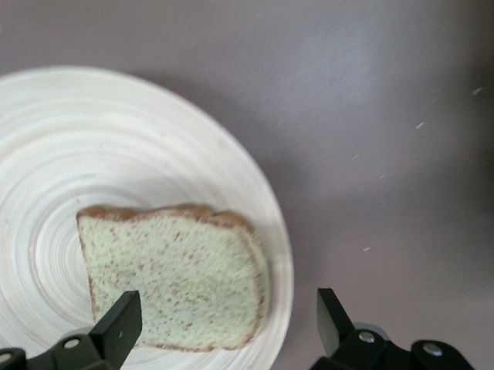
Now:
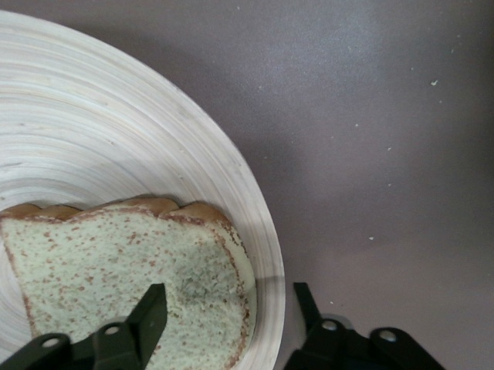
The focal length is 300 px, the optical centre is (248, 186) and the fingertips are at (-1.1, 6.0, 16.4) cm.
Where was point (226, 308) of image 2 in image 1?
[246, 294]
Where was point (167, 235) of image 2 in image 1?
[204, 235]
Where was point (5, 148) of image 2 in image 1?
[86, 163]
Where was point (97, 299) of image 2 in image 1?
[145, 283]
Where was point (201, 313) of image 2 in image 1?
[226, 297]
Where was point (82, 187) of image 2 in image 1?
[139, 194]
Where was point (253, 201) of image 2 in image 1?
[271, 210]
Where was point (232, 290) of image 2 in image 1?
[252, 280]
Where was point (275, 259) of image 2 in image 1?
[285, 252]
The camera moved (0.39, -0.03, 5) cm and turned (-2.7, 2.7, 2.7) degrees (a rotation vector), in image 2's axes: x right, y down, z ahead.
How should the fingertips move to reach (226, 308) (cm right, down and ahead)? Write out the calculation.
Match in image 1: (246, 294)
Lens distortion: small
Corrected for the turn = (246, 294) rotated by (2.7, -2.7, -2.7) degrees = (237, 279)
Shift in y = 279 - 308 = -29 px
Pixels from centre = 279 - 186 = 93 px
Depth = (focal length * move down - pixels from centre * move ahead) / shift = (300 * (-0.03) - 93 * 5) / (-29) = (-9 - 465) / (-29) = -474 / (-29) = 16.3 cm
Right of the camera = (x - centre x) * depth / focal length = (226 - 248) * 16.3 / 300 = -1.2 cm
Down from the camera = (y - centre y) * depth / focal length = (308 - 186) * 16.3 / 300 = 6.6 cm
From the fingertips = (right, down, depth) - fingertips = (-1.2, 6.6, 16.3) - (-1.1, 6.0, 16.4) = (-0.1, 0.6, -0.1) cm
Between the fingers? yes
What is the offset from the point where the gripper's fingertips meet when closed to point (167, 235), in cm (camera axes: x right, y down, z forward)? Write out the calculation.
Match in image 1: (204, 235)
Lens distortion: small
Corrected for the turn = (204, 235) rotated by (2.7, -2.7, -2.7) degrees = (192, 223)
Shift in x = 192 - 167 = 25 px
Pixels from centre = 192 - 248 = -56 px
Depth = (focal length * move right - pixels from centre * move ahead) / shift = (300 * 0.39 - (-56) * 5) / 25 = (117 - (-280)) / 25 = 397 / 25 = 15.9 cm
Right of the camera = (x - centre x) * depth / focal length = (167 - 248) * 15.9 / 300 = -4.3 cm
Down from the camera = (y - centre y) * depth / focal length = (235 - 186) * 15.9 / 300 = 2.6 cm
From the fingertips = (right, down, depth) - fingertips = (-4.3, 2.6, 15.9) - (-1.1, 6.0, 16.4) = (-3.2, -3.4, -0.5) cm
Between the fingers? no
